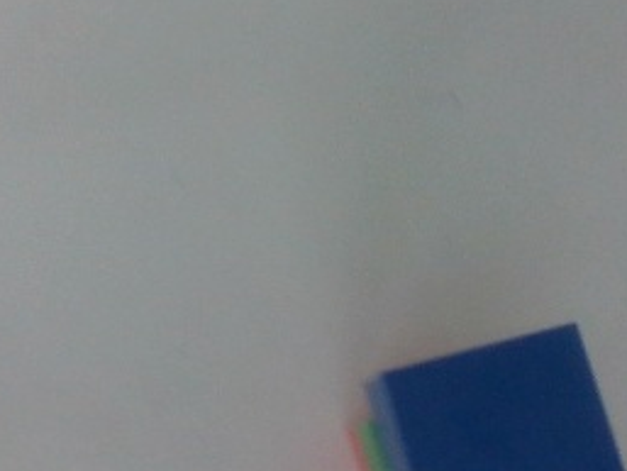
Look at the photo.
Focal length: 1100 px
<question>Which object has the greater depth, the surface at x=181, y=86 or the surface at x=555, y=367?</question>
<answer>surface at x=181, y=86</answer>
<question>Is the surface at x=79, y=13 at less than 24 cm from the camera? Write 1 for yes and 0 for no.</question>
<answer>0</answer>
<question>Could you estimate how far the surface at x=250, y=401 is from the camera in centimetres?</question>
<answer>41.0</answer>
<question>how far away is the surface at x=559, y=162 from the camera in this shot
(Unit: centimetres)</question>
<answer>44.0</answer>
